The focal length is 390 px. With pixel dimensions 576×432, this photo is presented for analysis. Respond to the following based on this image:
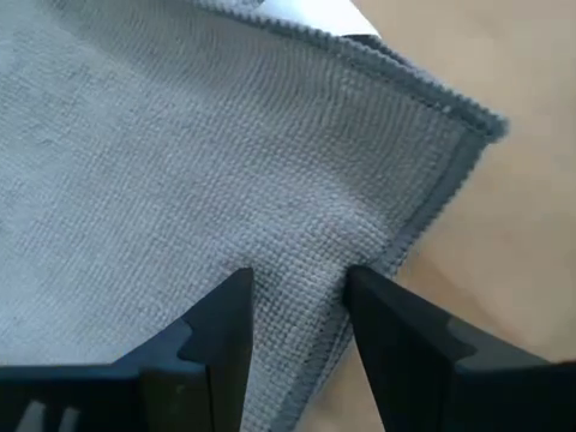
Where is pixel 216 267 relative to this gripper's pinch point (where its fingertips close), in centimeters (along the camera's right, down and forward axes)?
(-2.6, -0.4, 0.3)

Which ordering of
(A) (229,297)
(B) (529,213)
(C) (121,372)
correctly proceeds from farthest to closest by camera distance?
(B) (529,213)
(A) (229,297)
(C) (121,372)

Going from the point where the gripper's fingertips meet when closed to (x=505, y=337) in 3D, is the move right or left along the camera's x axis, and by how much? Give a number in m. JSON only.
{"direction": "right", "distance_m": 0.052}

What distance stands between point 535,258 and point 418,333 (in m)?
0.055

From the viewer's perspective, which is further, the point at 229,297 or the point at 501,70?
the point at 501,70

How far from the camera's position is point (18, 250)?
0.124 meters

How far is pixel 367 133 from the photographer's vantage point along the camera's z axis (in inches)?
4.21

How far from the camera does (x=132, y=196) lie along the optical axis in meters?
0.119

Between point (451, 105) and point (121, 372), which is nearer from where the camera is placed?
point (121, 372)

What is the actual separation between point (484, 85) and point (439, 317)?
0.221 feet

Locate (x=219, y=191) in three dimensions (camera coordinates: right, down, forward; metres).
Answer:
(-0.020, -0.007, 0.114)

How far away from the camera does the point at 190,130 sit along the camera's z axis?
11.7cm

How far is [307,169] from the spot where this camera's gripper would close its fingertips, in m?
0.032

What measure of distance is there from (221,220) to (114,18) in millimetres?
75

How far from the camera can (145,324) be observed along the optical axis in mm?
115

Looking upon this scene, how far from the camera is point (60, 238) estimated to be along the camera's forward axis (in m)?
0.122

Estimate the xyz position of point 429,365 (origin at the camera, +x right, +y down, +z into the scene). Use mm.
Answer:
(23, 25, 65)

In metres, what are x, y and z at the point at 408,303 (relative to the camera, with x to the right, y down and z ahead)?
(0.025, 0.018, 0.082)

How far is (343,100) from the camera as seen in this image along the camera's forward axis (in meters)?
0.107

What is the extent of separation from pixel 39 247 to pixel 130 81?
6.2 centimetres

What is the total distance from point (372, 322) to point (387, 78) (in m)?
0.062

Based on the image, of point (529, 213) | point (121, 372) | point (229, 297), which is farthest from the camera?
point (529, 213)

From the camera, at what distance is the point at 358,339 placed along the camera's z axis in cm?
9.9

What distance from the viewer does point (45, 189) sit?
0.124 meters

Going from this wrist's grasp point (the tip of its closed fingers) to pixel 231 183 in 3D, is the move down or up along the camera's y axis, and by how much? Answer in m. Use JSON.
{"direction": "up", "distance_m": 0.029}

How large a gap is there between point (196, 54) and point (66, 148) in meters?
0.053

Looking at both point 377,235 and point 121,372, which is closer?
point 121,372
